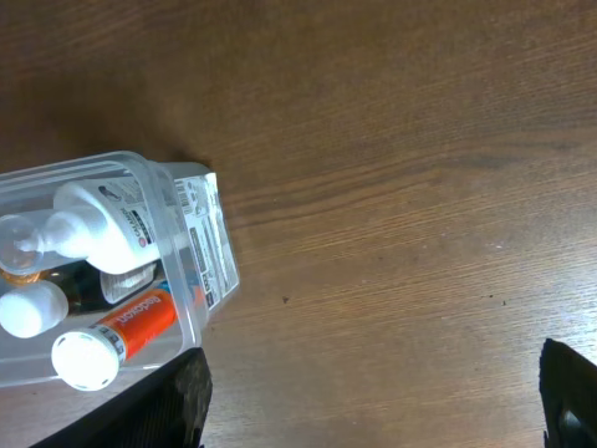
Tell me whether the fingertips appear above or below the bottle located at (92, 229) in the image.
below
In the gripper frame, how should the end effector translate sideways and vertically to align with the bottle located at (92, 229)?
5.9 inches left / 1.0 inches down
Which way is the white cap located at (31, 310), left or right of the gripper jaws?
left
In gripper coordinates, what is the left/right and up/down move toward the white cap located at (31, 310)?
7.5 inches left / 2.8 inches down
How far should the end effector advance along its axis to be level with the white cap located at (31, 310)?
4.6 inches
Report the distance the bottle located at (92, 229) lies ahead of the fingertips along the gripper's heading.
5.1 inches
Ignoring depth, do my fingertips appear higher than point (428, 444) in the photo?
yes
